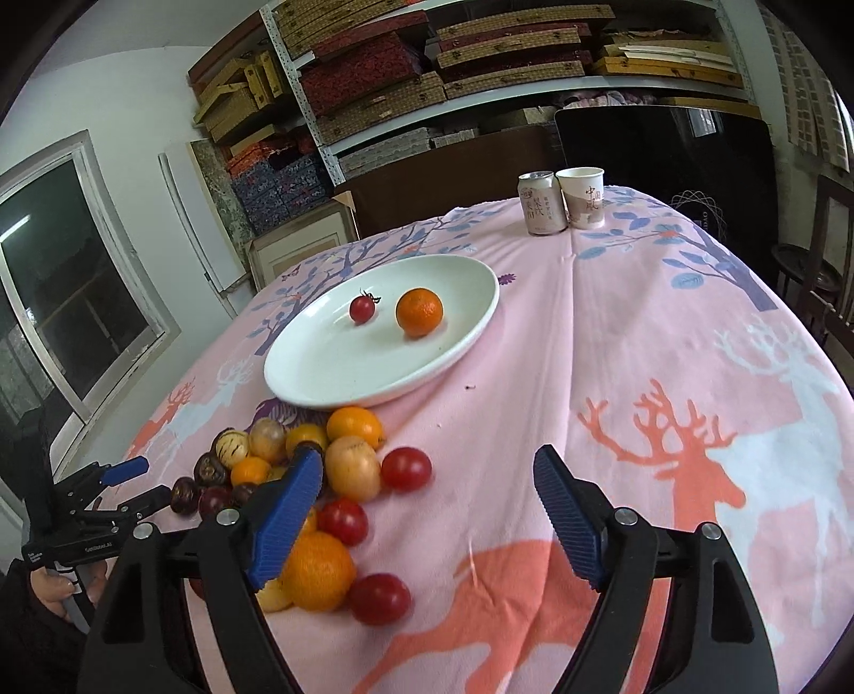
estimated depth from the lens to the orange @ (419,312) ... 29.5 cm
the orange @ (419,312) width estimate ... 4.4 cm
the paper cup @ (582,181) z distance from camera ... 36.0 cm
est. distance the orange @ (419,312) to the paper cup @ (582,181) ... 30.0 cm
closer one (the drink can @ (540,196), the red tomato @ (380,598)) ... The red tomato
